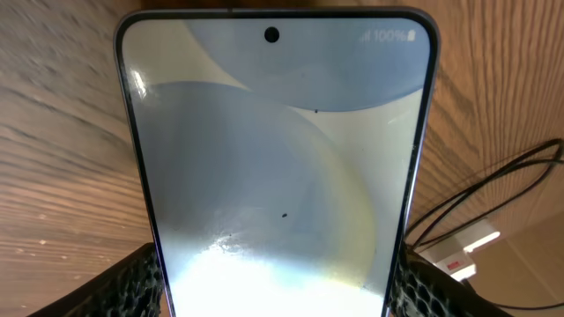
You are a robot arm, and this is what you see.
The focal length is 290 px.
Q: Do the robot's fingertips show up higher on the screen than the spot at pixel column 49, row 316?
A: yes
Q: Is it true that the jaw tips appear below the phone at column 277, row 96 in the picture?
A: yes
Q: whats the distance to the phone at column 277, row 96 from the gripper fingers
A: 5.5 cm
